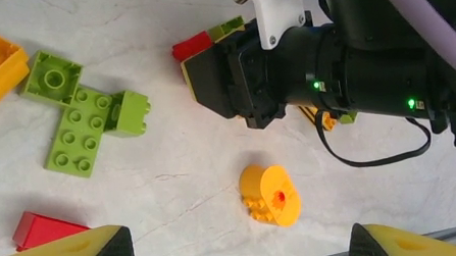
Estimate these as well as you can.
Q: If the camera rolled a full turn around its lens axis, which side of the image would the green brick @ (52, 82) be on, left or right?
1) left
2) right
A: 1
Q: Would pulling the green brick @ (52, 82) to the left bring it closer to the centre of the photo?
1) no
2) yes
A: 1
